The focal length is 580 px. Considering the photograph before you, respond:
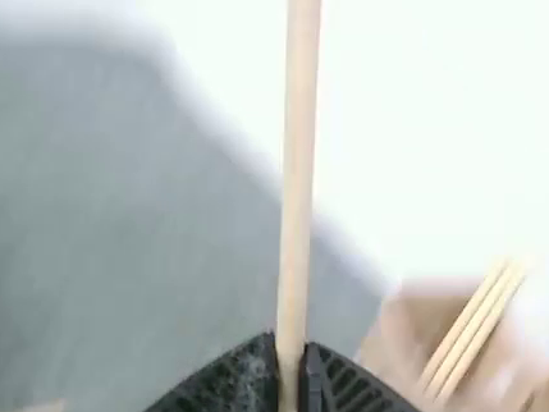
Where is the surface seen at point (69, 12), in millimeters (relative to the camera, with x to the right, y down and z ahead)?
(-222, -211, 671)

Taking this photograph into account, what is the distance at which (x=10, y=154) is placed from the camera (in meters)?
0.460

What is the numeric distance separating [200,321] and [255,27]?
32.1 centimetres

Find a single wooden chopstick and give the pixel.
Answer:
(297, 119)

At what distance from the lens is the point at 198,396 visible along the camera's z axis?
0.101 metres

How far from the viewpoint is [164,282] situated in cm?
41.9

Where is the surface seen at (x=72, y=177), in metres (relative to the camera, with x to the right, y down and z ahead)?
(-0.155, -0.022, 0.468)

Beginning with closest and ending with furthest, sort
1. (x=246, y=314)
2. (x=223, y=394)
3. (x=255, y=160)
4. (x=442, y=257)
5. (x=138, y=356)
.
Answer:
(x=223, y=394) → (x=138, y=356) → (x=246, y=314) → (x=442, y=257) → (x=255, y=160)

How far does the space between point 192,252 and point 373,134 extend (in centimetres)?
19.2

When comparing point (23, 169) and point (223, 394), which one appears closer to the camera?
point (223, 394)

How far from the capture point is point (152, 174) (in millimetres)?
509

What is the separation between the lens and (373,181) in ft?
1.718

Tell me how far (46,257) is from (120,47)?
0.332 metres

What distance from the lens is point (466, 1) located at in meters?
0.441

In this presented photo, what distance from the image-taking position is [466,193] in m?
0.464

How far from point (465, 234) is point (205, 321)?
224 mm

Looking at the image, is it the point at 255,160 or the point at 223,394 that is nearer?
the point at 223,394

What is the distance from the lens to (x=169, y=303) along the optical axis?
0.405 meters
